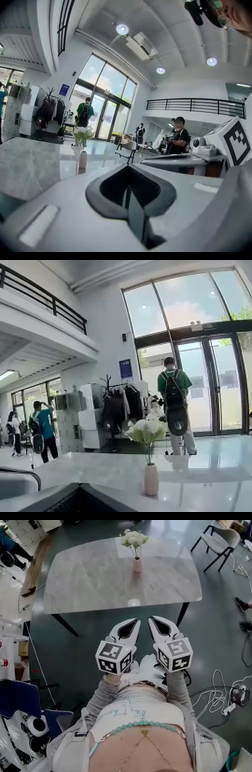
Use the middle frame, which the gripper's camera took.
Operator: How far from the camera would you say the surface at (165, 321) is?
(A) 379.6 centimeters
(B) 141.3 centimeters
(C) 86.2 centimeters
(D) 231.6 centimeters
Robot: A
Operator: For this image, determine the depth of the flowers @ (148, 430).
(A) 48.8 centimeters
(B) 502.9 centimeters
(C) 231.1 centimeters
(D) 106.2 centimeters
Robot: A
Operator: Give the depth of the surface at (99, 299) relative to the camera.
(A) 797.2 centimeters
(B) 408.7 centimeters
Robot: B
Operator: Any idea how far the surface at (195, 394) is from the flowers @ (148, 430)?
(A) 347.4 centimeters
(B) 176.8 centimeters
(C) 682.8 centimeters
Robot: A
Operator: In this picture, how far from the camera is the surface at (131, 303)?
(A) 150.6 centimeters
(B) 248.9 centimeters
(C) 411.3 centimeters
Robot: C
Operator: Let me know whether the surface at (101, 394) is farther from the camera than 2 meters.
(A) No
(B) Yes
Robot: B
